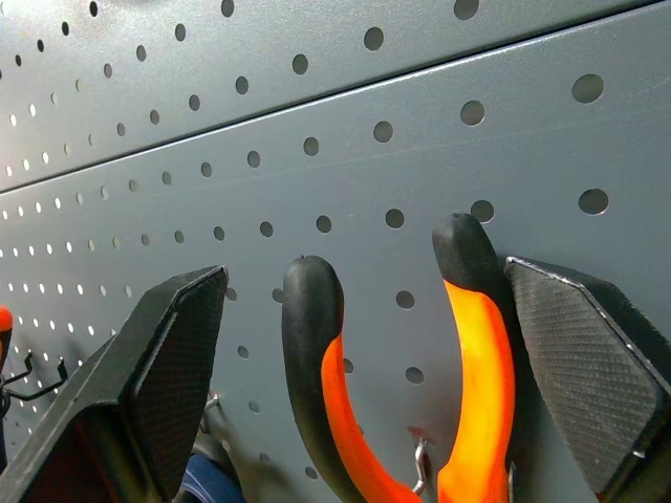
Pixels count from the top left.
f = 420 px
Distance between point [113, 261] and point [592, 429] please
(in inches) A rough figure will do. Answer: around 8 inches
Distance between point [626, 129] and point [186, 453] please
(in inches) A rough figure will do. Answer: around 4 inches
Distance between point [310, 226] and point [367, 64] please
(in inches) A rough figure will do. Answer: around 2 inches
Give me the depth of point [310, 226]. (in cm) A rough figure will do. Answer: around 14 centimetres
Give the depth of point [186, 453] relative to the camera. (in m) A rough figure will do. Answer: around 0.07 metres
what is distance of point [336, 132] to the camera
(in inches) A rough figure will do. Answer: around 5 inches
